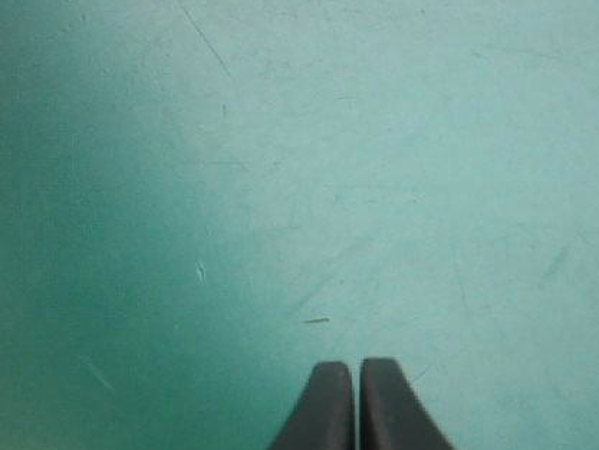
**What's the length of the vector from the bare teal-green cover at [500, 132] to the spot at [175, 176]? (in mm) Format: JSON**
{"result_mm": 142}

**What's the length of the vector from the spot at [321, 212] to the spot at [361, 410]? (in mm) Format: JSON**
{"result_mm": 203}

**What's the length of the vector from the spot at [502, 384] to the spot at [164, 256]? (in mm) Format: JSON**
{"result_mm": 147}

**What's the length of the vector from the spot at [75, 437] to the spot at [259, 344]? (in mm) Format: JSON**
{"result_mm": 78}

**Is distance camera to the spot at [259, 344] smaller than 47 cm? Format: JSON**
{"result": true}

